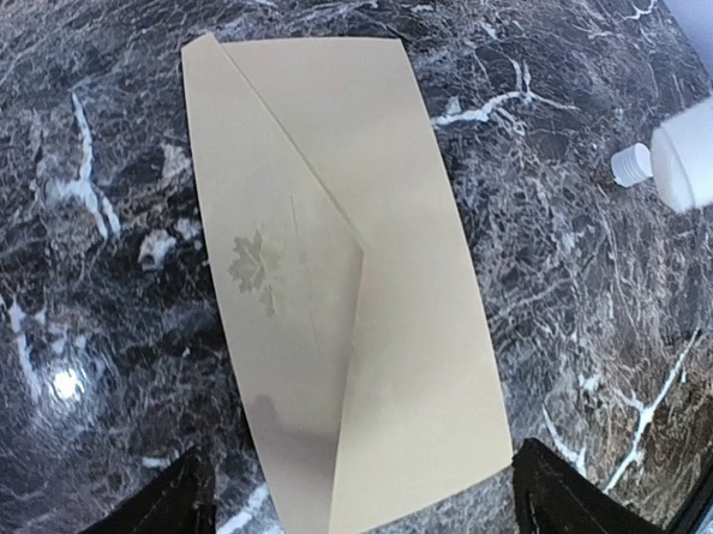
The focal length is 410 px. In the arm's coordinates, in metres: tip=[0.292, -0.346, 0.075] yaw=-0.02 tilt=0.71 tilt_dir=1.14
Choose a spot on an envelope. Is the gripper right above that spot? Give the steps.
Envelope: at (351, 309)
Going straight down, the gripper lands at: (314, 425)
Error right in the picture ≈ 0.015 m
Error up in the picture ≈ 0.045 m
Picture right, in the arm's axes = (cos(yaw), sin(yaw)) = (cos(-0.02), sin(-0.02)) = (1.000, -0.020)
Picture up, in the arm's axes = (-sin(yaw), cos(yaw)) = (0.020, 1.000)
Move = error right × picture right + error up × picture up = 0.015 × (1.000, -0.020) + 0.045 × (0.020, 1.000) = (0.016, 0.045) m
New position = tip + move = (0.292, -0.346) + (0.016, 0.045) = (0.308, -0.301) m
Length of the move = √(0.016² + 0.045²) = 0.048 m
Lined up (within 0.02 m)? 0.048 ≥ 0.02, so no
